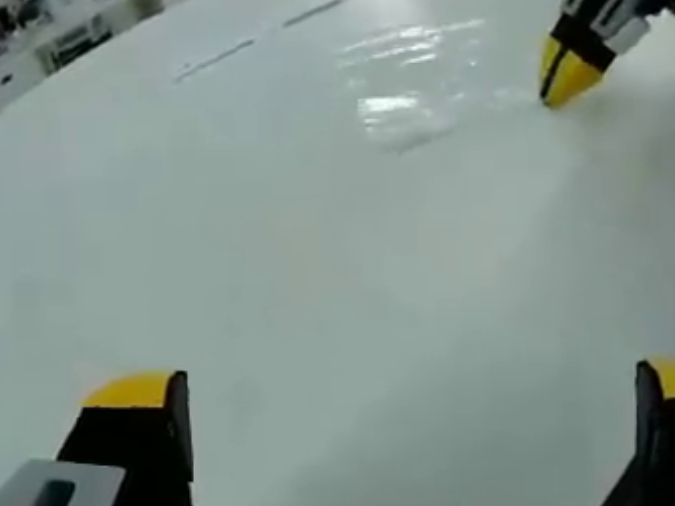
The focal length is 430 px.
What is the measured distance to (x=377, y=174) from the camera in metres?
0.276

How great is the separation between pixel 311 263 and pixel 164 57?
0.557m

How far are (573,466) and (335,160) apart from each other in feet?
0.792

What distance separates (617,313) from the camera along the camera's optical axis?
0.547 feet

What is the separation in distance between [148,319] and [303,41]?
0.396 metres

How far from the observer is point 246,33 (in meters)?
0.575

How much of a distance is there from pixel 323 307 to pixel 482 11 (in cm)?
43.0

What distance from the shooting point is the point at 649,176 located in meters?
0.210

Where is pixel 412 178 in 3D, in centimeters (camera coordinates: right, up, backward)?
(4.7, 4.7, -26.5)

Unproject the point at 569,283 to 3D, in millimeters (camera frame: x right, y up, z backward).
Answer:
(111, -18, -186)

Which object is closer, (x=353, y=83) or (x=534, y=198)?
(x=534, y=198)

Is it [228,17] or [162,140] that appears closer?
[162,140]

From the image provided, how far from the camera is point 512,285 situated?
0.642ft

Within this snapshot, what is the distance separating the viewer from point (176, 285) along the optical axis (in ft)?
0.837

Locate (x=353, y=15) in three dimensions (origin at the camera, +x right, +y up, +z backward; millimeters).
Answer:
(14, 321, -519)

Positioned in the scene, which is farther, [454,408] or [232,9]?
[232,9]

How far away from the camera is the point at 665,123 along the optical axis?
0.233 meters

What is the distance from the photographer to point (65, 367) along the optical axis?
230 mm

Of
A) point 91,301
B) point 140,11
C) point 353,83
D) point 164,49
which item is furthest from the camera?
point 140,11

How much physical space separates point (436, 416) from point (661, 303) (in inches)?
4.69

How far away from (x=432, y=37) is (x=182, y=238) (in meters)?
0.328

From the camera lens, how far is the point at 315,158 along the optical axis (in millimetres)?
305

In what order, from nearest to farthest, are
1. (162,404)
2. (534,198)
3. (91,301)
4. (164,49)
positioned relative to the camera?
(162,404), (534,198), (91,301), (164,49)
